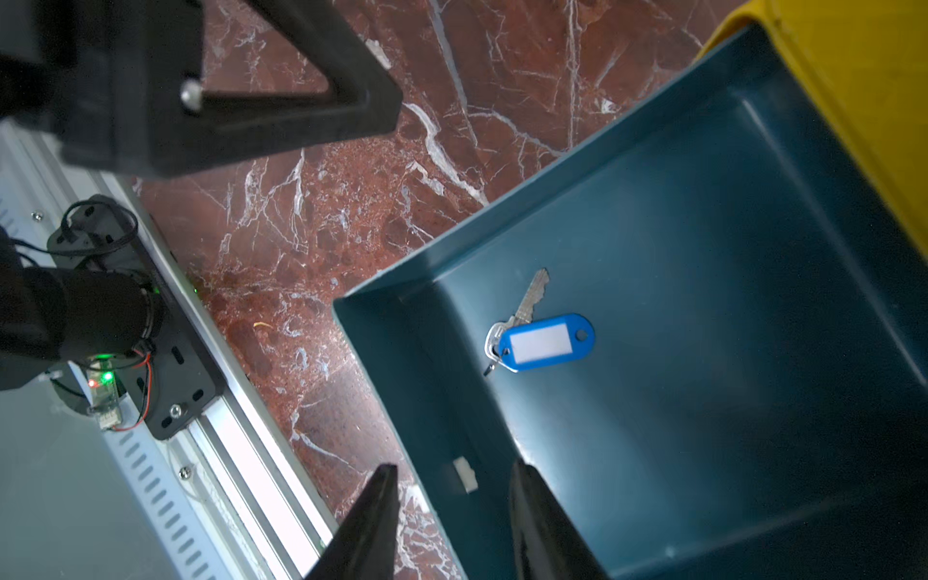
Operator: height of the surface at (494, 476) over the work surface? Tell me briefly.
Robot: Measured up from the work surface, the surface at (494, 476) is at 6.3 centimetres.
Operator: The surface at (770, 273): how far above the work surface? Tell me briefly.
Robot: Relative to the work surface, the height of the surface at (770, 273) is 8.5 centimetres.
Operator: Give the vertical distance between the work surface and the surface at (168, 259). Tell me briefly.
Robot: The surface at (168, 259) is 0.0 centimetres above the work surface.
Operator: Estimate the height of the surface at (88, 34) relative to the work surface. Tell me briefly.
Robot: Measured up from the work surface, the surface at (88, 34) is at 19.5 centimetres.
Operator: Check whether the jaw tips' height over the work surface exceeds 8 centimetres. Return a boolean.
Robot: True.
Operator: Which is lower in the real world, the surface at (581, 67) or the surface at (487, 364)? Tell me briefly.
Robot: The one that's lower is the surface at (581, 67).
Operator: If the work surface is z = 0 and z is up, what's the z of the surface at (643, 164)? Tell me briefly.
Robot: Measured up from the work surface, the surface at (643, 164) is at 8.2 centimetres.
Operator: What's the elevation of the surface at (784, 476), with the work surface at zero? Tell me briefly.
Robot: Measured up from the work surface, the surface at (784, 476) is at 7.9 centimetres.
